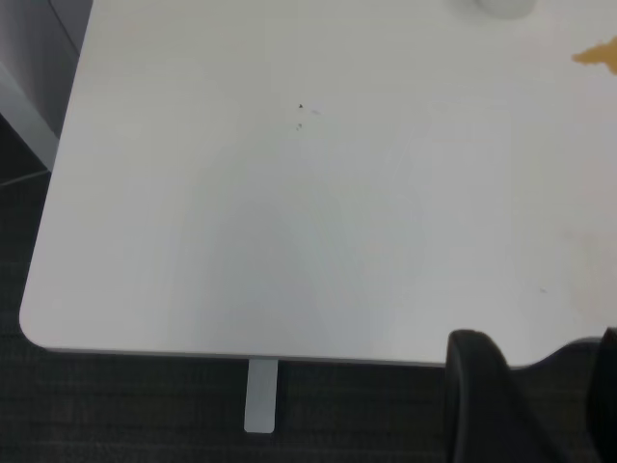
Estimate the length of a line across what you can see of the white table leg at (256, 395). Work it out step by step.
Real size ≈ 6.3 cm
Endpoints: (245, 395), (274, 397)
Apparent size = sqrt((274 - 245)^2 + (397 - 395)^2) = 29 px
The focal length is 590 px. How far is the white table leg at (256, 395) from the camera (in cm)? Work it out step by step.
Distance = focal length * real size / apparent size = 590 * 6.3 / 29 = 128.2 cm
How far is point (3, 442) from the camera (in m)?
1.282
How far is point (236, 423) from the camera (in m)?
1.289
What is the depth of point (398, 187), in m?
0.527
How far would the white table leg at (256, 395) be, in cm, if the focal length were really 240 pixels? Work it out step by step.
Distance = focal length * real size / apparent size = 240 * 6.3 / 29 = 52.1 cm
